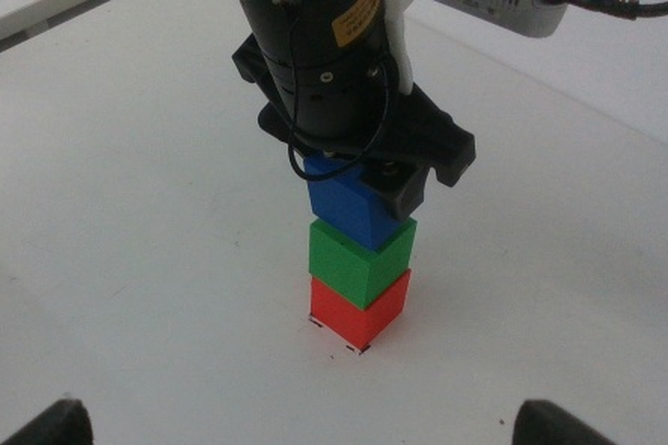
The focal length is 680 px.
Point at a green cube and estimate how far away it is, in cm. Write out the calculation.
Position in the image: (356, 270)
Edges: (309, 263), (407, 263)
Apparent span = 407 - 309 = 98 px
Real span ≈ 6.5 cm
Depth = focal length * real span / apparent span = 680 * 6.5 / 98 = 45.1 cm
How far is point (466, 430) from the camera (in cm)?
45.5
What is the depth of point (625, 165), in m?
0.621
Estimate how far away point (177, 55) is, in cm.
73.2
